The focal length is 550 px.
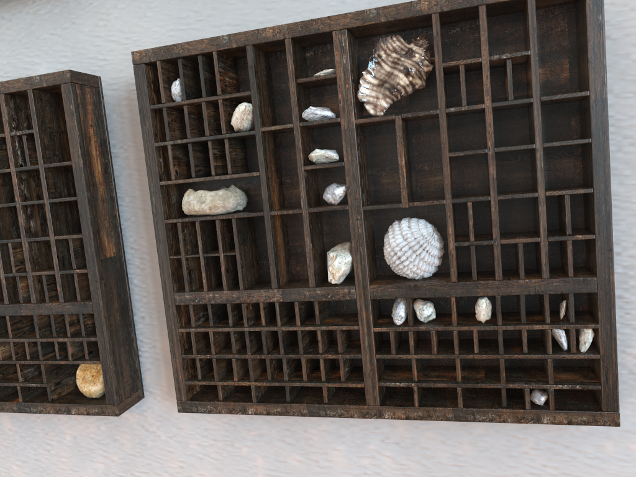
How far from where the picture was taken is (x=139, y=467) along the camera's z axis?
74cm

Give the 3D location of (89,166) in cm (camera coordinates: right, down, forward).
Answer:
(-27, -8, 65)

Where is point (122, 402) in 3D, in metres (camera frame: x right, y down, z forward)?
(-0.24, 0.21, 0.68)

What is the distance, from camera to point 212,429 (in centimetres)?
70

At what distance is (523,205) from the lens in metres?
0.56

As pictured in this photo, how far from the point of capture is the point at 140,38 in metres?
0.68

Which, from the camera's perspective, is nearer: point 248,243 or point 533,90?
point 533,90

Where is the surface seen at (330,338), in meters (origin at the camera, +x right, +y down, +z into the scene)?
(0.01, 0.12, 0.62)

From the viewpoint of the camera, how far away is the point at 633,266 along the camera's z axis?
0.55m

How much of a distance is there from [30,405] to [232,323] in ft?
1.02

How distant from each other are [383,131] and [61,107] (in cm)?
40

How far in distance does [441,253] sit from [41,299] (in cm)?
49

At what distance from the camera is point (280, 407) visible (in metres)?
0.61

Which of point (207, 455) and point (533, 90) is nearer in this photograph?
point (533, 90)

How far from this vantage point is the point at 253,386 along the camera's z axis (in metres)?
0.62

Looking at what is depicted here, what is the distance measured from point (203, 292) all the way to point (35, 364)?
29 centimetres

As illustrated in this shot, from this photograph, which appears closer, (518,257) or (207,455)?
(518,257)

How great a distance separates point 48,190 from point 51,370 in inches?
9.1

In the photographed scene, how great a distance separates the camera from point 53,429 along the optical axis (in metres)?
0.77

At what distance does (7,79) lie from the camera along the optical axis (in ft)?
2.44

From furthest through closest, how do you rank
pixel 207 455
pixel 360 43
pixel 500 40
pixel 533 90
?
pixel 207 455 > pixel 360 43 > pixel 500 40 > pixel 533 90

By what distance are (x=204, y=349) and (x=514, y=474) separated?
37cm

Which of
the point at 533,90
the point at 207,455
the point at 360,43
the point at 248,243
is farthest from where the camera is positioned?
the point at 207,455
